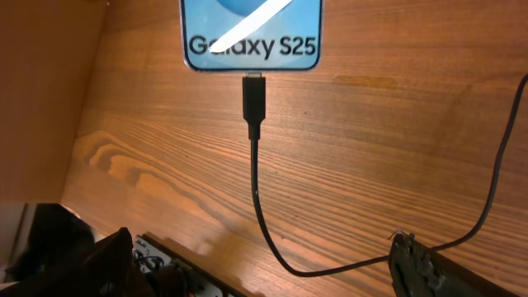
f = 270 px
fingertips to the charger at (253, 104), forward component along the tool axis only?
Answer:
Roughly 67 millimetres.
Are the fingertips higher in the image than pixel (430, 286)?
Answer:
Yes.
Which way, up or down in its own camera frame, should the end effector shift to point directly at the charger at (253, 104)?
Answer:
Up.
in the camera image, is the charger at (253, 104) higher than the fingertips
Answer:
Yes.
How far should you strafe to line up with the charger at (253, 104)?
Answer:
Left 4 millimetres.
